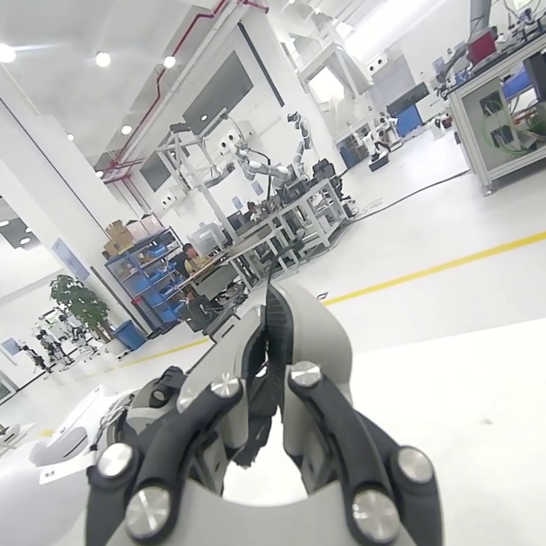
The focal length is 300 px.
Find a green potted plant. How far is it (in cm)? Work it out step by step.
Position in the image: (68, 292)
Opposite edges: (52, 282), (109, 323)
Size in the image = sqrt((109 - 52)^2 + (323 - 282)^2) = 70 px
True size ≈ 111.0 cm
Depth = focal length * true size / size in the image = 300 * 111.0 / 70 = 475.7 cm
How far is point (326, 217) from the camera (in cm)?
441.1
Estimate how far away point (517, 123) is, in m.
2.48
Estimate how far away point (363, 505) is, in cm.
5.8
